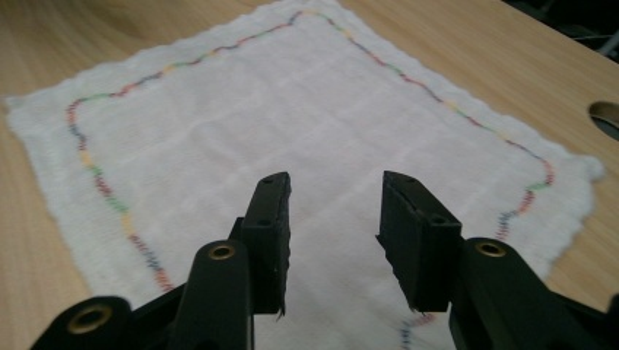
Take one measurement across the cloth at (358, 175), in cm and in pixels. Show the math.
Actual size ≈ 35.3 cm
Opposite edges: (37, 175), (602, 175)
Size in the image = 602 − 37 = 565 px
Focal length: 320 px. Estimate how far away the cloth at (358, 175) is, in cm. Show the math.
Distance = focal length × actual size / size in the image = 320 × 35.3 / 565 = 20.0 cm
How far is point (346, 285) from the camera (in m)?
0.16
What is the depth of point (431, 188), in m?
0.20
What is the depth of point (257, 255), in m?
0.07
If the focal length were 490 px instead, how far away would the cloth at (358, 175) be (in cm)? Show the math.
Distance = focal length × actual size / size in the image = 490 × 35.3 / 565 = 30.6 cm
